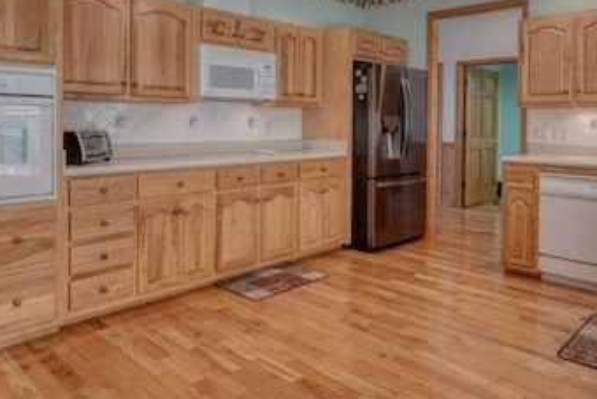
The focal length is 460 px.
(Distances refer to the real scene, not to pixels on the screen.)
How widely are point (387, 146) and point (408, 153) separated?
0.29 metres

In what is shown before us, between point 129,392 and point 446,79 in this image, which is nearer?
point 129,392

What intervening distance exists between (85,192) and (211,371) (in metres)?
1.24

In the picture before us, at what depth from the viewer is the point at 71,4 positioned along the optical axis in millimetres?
2781

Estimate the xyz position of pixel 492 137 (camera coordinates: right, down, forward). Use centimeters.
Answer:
(299, -97, 685)

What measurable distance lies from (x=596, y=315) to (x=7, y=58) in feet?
12.0

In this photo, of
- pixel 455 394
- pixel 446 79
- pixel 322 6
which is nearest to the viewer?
pixel 455 394

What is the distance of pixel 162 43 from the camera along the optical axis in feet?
10.5

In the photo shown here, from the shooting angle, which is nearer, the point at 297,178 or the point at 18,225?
the point at 18,225

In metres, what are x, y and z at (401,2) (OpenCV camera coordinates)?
(1.16, -2.23, 4.88)

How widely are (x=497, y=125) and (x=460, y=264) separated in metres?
3.91

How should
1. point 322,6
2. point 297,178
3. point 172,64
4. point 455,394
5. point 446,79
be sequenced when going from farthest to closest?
point 446,79 → point 322,6 → point 297,178 → point 172,64 → point 455,394

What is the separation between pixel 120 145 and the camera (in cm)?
348

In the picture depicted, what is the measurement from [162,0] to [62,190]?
56.3 inches

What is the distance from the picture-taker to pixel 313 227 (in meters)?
4.08

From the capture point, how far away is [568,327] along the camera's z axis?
2724 millimetres

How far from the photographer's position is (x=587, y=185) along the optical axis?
10.3ft

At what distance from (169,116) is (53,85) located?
119 centimetres

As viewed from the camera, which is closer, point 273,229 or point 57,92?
point 57,92

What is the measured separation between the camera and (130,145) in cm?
353

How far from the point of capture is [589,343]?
2.53 m

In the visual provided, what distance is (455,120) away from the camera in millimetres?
6083

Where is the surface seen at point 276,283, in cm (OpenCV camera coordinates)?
(-14, 58, 352)
